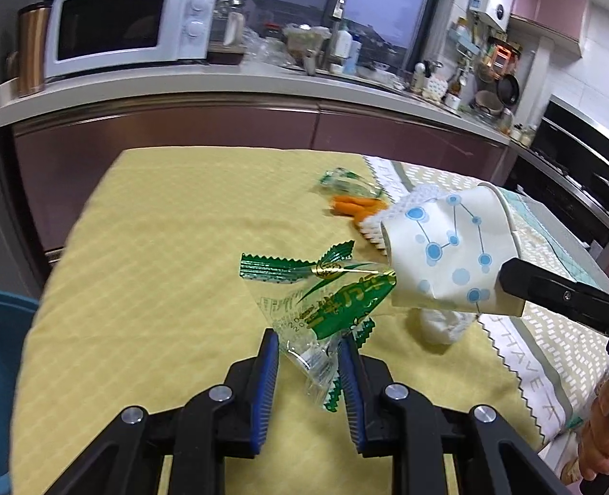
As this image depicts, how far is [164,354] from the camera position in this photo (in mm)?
152

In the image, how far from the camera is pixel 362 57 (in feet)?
4.22

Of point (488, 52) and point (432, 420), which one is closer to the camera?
point (432, 420)

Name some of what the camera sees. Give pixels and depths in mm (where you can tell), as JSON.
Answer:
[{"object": "yellow tablecloth", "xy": [159, 249], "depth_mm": 218}, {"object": "microwave", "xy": [126, 28]}]

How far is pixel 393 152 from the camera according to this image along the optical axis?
0.94m

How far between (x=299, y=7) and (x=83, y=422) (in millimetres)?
1511

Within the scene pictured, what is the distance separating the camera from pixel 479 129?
3.748 feet

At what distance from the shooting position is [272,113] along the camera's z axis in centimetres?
64.2

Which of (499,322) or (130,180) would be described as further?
(130,180)

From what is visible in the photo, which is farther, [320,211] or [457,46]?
[457,46]

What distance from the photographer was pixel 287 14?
3.350 ft

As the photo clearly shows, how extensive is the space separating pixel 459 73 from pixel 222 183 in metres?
2.01

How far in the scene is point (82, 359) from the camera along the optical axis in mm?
130

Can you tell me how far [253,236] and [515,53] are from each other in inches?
99.96

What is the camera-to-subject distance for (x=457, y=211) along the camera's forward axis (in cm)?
15.0

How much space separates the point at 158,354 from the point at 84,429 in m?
0.07

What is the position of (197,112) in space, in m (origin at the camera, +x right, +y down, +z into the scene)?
(-0.224, -0.285, 0.550)

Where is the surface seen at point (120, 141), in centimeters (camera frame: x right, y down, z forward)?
(-37.3, -22.1, 49.2)
